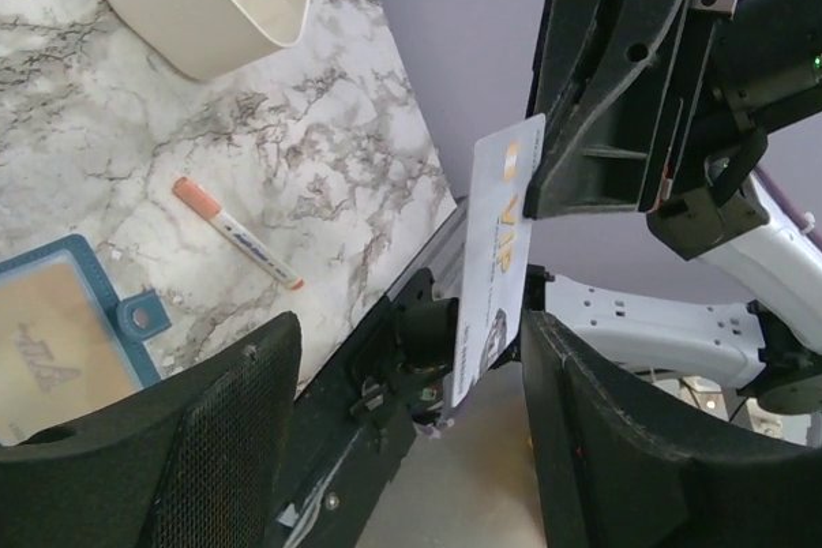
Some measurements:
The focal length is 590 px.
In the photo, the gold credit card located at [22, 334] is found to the left of the gripper.
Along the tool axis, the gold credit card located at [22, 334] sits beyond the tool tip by 0.060 meters.
